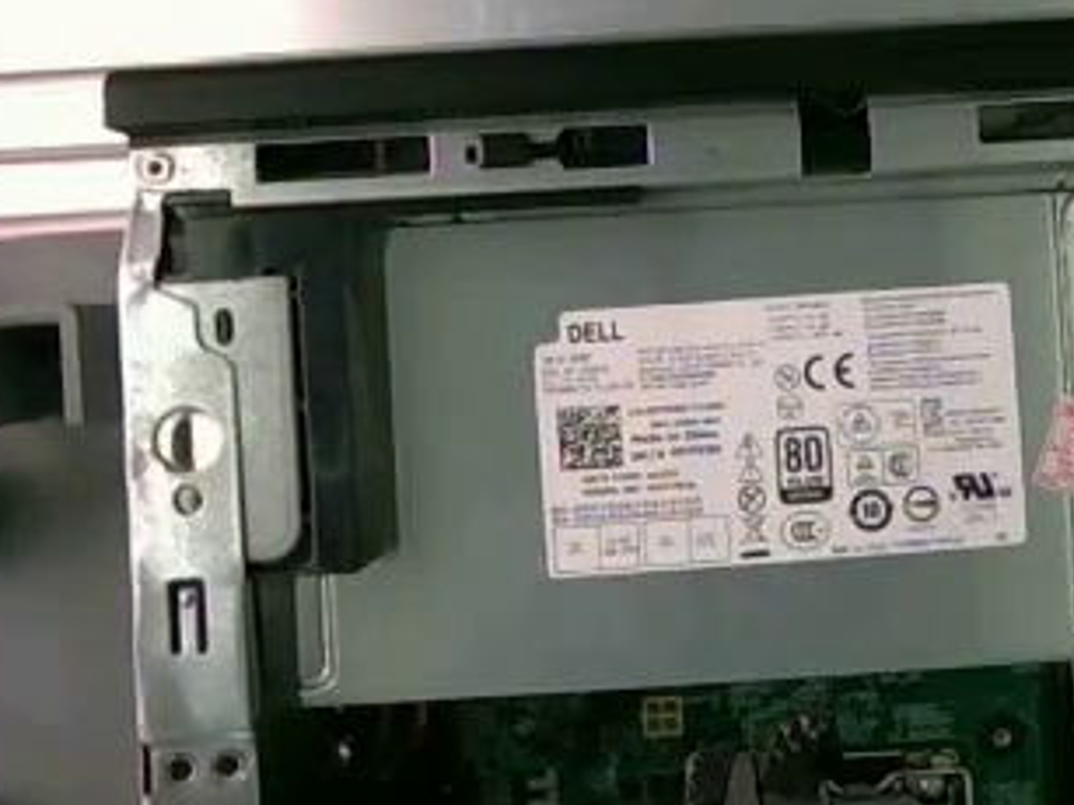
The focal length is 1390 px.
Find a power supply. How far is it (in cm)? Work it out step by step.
Pixel: (708, 463)
Endpoints: (688, 209), (715, 680)
Apparent size = √((715 − 688)² + (680 − 209)²) = 472 px
Physical size ≈ 7.6 cm
Depth = focal length × physical size ÷ apparent size = 1390 × 7.6 ÷ 472 = 22.4 cm
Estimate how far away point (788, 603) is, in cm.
22.3
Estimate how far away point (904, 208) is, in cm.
22.4
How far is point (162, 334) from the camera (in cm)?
20.9
